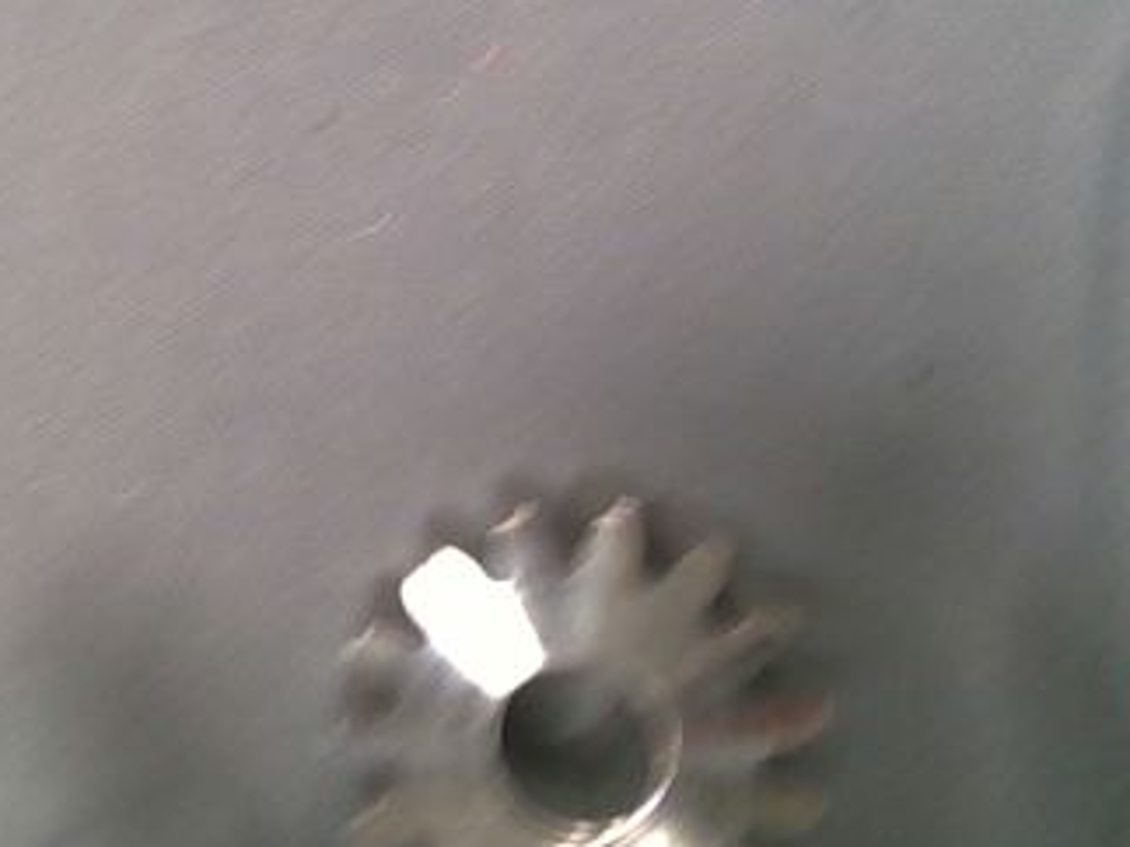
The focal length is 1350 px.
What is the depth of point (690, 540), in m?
0.136
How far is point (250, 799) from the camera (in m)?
0.140
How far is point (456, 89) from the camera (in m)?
0.136
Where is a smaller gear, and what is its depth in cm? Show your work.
Location: (571, 729)
Endpoints: (367, 763), (818, 732)
Apparent size = √((818 − 367)² + (763 − 732)²) = 452 px
Physical size ≈ 4.5 cm
Depth = focal length × physical size ÷ apparent size = 1350 × 4.5 ÷ 452 = 13.4 cm
